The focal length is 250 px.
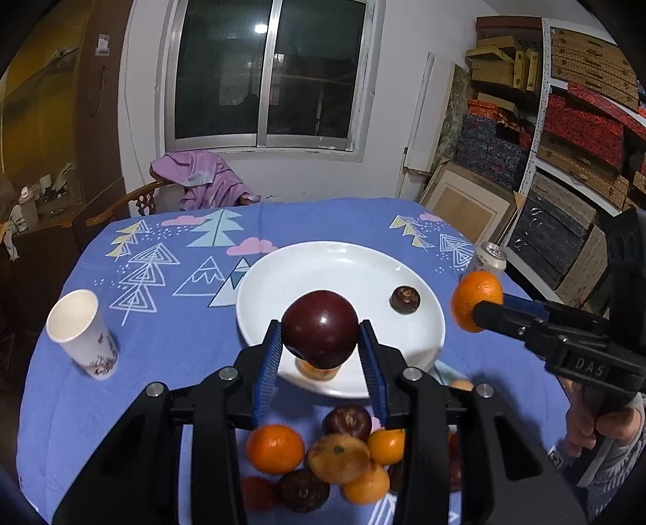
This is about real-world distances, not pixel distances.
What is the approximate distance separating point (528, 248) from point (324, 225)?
3.788 feet

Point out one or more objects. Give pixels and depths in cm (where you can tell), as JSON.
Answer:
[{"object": "dark red plum", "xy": [319, 328], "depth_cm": 11.1}, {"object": "white plate", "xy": [347, 258], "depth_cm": 39.0}, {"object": "paper cup", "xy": [82, 335]}, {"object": "worktop", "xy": [161, 323], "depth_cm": 26.5}]

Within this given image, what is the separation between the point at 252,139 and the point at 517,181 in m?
1.50

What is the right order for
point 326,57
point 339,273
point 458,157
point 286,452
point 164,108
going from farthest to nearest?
point 458,157 > point 326,57 > point 164,108 > point 339,273 > point 286,452

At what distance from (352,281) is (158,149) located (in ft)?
4.25

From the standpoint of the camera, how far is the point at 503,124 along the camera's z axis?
40.30 inches

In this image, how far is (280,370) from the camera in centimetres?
20.6

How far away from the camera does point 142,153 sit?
3.173ft

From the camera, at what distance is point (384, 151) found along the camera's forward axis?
1371mm

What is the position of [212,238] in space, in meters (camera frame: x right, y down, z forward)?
(-0.195, -0.052, 0.425)

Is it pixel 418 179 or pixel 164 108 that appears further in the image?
pixel 418 179

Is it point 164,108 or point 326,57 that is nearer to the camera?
point 164,108

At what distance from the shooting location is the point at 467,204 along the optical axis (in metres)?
1.19

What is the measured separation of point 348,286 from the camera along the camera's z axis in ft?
1.17

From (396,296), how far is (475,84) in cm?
170.1

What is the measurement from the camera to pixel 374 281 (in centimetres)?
37.1

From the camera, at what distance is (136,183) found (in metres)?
1.04

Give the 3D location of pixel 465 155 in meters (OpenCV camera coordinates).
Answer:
(0.961, -0.729, 1.314)
